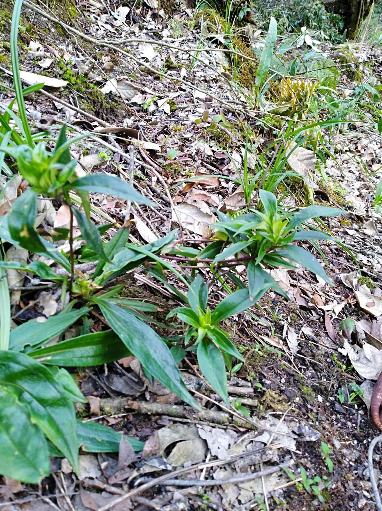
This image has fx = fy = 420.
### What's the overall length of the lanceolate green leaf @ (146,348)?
around 0.118 m

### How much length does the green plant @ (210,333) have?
About 0.115 m.

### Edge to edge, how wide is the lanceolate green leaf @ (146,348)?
0.024 m or so.

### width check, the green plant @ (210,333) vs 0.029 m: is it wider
yes

